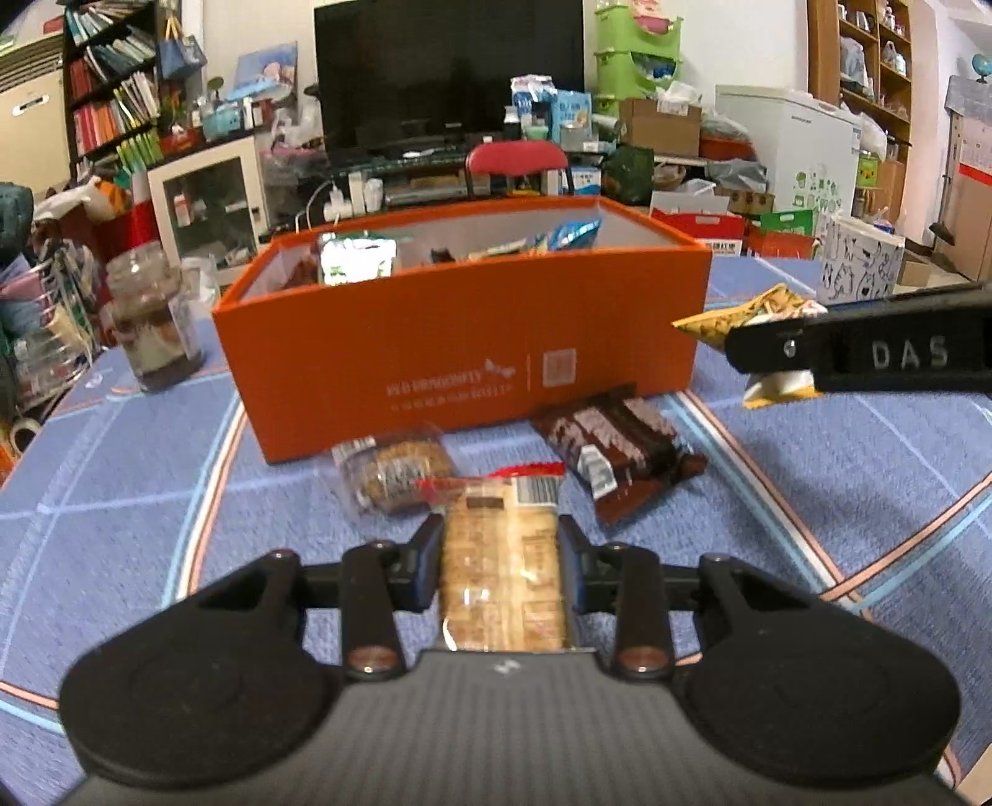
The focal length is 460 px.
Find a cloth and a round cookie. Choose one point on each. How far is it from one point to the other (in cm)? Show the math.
Cloth: at (124, 496), depth ≈ 23.1 cm
Round cookie: at (390, 474), depth ≈ 21.7 cm
Difference in the image plane ≈ 21.0 cm
Depth difference = 23.1 - 21.7 = 1.4 cm
Straight-line distance = √(difference in the image plane² + depth difference²) = √(21.0² + 1.4²) = 21.0 cm
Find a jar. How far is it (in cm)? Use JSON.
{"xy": [152, 323], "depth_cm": 31.1}
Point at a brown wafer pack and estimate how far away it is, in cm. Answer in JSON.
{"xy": [613, 452], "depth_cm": 22.4}
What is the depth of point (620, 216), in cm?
34.9
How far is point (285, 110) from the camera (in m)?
1.431
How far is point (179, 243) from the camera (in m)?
1.364
